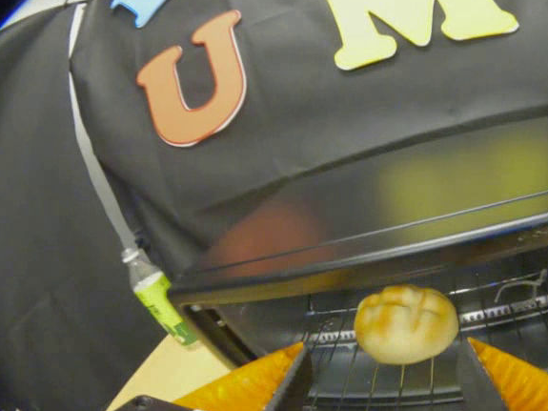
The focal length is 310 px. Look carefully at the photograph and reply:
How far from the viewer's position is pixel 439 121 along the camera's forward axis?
1.377ft

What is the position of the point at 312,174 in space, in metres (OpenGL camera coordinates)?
(0.065, 0.063, -0.532)

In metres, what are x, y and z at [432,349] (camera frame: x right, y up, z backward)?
(0.086, -0.098, -0.143)

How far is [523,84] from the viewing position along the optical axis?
338 millimetres

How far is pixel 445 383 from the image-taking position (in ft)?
0.531

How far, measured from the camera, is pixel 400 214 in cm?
12.7

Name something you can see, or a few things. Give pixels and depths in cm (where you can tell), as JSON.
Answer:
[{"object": "wire rack", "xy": [389, 395]}, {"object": "toaster oven", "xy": [437, 233], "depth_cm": 9.4}, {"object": "bread roll", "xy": [406, 325], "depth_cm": 14.9}]

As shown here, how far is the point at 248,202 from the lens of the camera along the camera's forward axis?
0.601 m

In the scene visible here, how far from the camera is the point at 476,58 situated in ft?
1.206

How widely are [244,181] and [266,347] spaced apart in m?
0.422

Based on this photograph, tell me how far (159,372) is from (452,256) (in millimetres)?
485

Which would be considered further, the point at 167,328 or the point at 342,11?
the point at 342,11

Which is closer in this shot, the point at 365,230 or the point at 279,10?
the point at 365,230

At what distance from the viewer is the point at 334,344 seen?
0.249 meters

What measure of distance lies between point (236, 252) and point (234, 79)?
19.14 inches

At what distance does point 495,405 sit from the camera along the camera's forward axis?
0.194 feet

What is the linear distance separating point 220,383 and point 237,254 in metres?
0.088

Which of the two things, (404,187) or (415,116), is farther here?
(415,116)
